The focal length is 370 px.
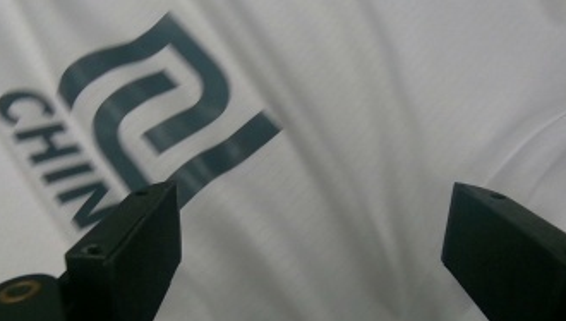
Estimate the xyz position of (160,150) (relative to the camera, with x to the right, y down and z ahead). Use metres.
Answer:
(-0.045, -0.004, 0.136)

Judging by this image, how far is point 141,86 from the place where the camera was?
0.14 metres

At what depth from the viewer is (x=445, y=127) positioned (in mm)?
144

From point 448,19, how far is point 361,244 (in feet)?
0.33

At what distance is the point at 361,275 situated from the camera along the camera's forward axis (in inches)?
5.08

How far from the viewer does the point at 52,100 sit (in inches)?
5.51

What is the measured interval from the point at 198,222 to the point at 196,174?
20 mm

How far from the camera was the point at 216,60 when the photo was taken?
14.8 cm

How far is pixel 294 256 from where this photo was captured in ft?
0.42

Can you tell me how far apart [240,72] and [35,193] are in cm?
8.6

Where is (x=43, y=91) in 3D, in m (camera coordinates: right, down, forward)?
(-0.092, -0.026, 0.141)

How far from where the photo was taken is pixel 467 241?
83 millimetres

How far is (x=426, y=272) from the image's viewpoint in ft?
0.42

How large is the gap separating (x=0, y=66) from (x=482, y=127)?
188 mm

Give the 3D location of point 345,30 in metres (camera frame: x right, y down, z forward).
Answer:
(0.025, -0.052, 0.152)

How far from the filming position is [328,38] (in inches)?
5.95

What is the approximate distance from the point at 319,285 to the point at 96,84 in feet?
0.37

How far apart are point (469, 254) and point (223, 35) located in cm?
11.8
